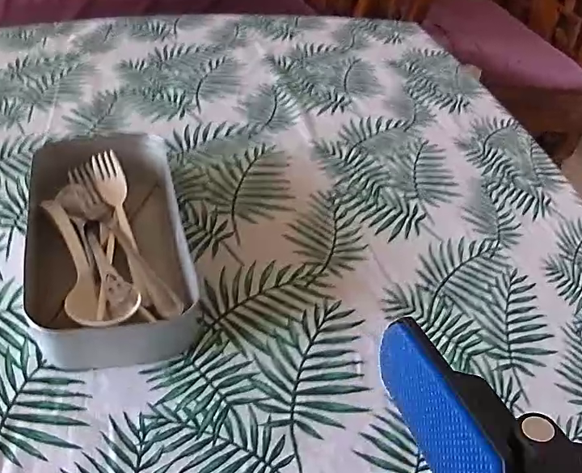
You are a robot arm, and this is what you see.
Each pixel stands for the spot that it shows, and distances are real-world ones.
- distance from the point at (86, 278) to the point at (555, 147): 1446 mm
- the point at (412, 3) distance from lens: 975 mm
- the point at (401, 464) depth from viewpoint: 327 mm
- distance camera to the point at (555, 147): 1373 mm
- nearer to lens (the point at (128, 143) / the point at (533, 123)): the point at (128, 143)
